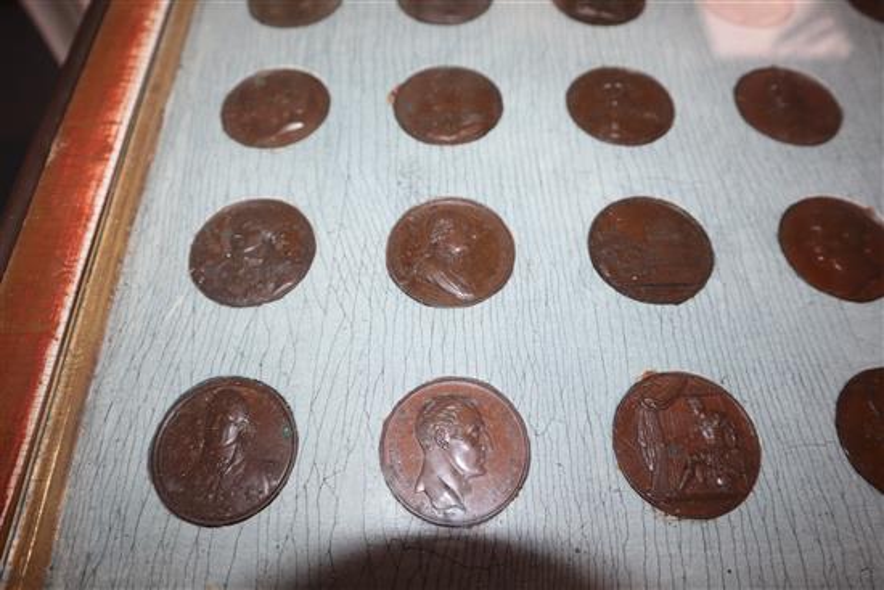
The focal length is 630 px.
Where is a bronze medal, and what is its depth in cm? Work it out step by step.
Pixel: (455, 452)
Edge pixels: (383, 431), (526, 473)
Span in the image = √((526 - 383)² + (473 - 431)²) = 149 px
Real span ≈ 4.0 cm
Distance = focal length · real span / span in the image = 630 · 4.0 / 149 = 16.9 cm
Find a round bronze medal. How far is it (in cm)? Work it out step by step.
Pixel: (224, 450)
Edge pixels: (171, 510), (275, 393)
Span in the image = √((275 - 171)² + (510 - 393)²) = 157 px
Real span ≈ 4.1 cm
Distance = focal length · real span / span in the image = 630 · 4.1 / 157 = 16.5 cm
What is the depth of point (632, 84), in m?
0.225
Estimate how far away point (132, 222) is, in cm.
19.7
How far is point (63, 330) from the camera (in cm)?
16.9
